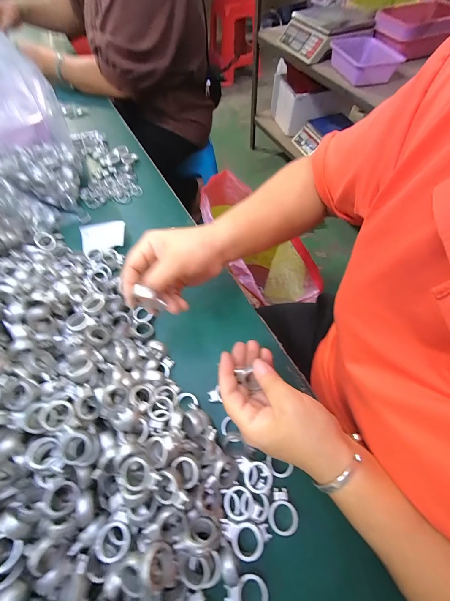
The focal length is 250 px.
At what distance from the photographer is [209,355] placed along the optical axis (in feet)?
1.088

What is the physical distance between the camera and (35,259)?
1.208ft

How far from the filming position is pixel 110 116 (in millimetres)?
650

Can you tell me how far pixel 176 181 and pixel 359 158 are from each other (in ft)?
2.926

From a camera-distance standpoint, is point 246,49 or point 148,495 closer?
point 148,495

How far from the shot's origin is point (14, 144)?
1.535 feet

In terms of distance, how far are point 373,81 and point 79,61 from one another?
0.936 meters

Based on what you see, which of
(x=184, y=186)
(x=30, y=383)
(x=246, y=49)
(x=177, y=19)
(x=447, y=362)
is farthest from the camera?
(x=246, y=49)

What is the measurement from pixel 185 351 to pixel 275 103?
5.285 feet

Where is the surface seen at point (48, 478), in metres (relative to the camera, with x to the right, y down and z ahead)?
(-0.160, 0.161, 0.230)

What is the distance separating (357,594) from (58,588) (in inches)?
10.24

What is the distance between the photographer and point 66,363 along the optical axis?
279mm

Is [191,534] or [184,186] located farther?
[184,186]

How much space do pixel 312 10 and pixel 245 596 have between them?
1631mm

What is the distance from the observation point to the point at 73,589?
202 millimetres

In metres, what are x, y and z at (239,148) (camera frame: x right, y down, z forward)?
(0.095, -1.024, 1.703)

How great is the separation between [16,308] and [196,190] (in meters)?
0.917

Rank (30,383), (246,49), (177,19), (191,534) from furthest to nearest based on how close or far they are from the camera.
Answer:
(246,49), (177,19), (30,383), (191,534)

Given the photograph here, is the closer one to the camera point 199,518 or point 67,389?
point 199,518

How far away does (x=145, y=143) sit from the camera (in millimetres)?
824

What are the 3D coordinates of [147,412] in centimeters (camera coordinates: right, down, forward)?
(-7.9, 11.4, 25.8)

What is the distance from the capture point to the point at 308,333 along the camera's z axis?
451mm

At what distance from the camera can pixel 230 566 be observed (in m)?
0.212
